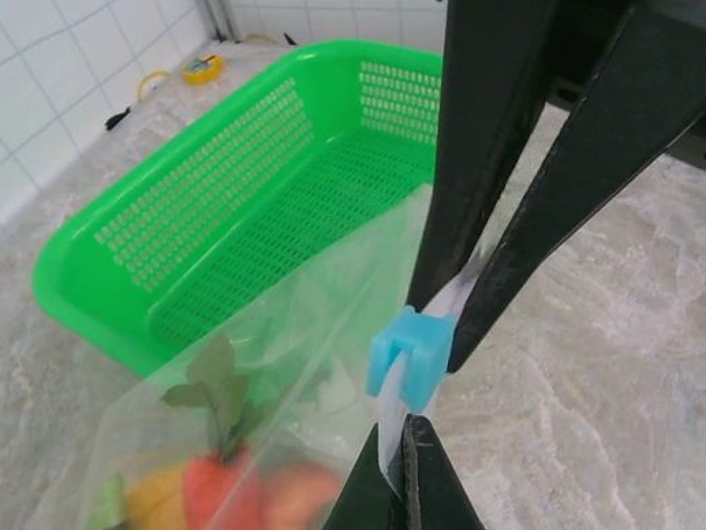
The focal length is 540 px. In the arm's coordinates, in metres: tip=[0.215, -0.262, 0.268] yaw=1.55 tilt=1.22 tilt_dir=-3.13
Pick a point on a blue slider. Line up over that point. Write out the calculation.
Blue slider: at (413, 351)
Where the gripper would land: (403, 447)
Offset right in the picture ≈ 0.003 m
Offset up in the picture ≈ 0.013 m
Picture right, in the arm's axes = (cos(yaw), sin(yaw)) = (cos(1.55), sin(1.55)) = (0.021, 1.000)
Picture up, in the arm's axes = (-sin(yaw), cos(yaw)) = (-1.000, 0.021)
Move = offset right × picture right + offset up × picture up = 0.003 × (0.021, 1.000) + 0.013 × (-1.000, 0.021) = (-0.013, 0.003) m
Target = tip + move = (0.215, -0.262) + (-0.013, 0.003) = (0.202, -0.259) m
Distance to move = √((-0.013)² + 0.003²) = 0.013 m
Lined up already (within 0.02 m)? 0.013 < 0.02, so yes
